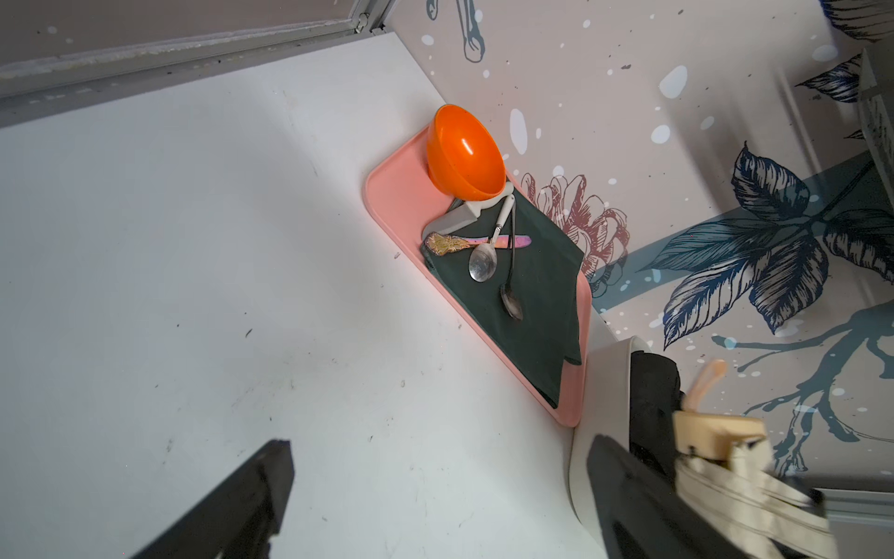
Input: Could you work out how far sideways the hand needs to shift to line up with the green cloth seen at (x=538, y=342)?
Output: That's 13 cm right.
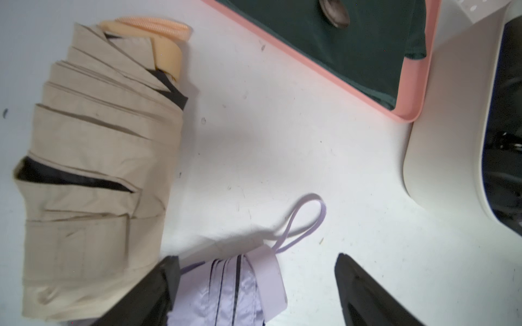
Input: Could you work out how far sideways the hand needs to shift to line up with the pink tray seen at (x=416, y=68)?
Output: That's 22 cm right.
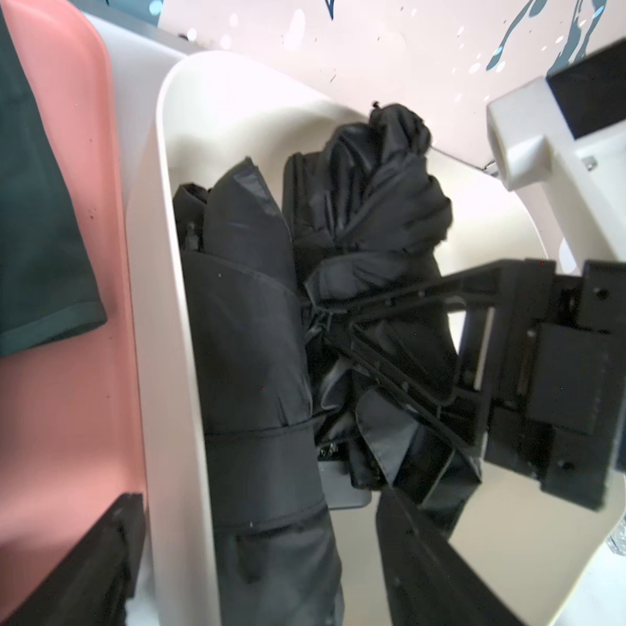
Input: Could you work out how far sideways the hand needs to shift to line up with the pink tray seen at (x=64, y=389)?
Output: That's 8 cm left.
